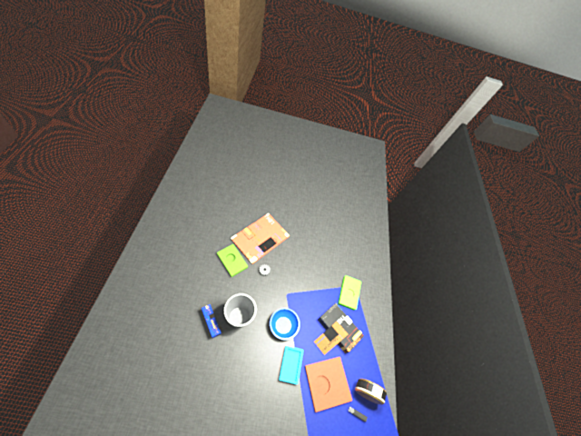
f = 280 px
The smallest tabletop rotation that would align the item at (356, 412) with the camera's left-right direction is 28 deg.
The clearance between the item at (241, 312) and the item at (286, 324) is 6.0 centimeters.
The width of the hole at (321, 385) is 4.9 centimeters.
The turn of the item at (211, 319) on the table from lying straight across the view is 62 deg.
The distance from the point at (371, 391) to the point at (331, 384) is 11.7 centimeters.
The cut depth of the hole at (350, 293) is 0.5 centimeters.
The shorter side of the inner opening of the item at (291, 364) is 4.3 centimeters.
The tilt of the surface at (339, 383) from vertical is 90 deg.
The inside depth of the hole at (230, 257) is 1.2 centimeters.
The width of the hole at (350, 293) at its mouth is 3.1 centimeters.
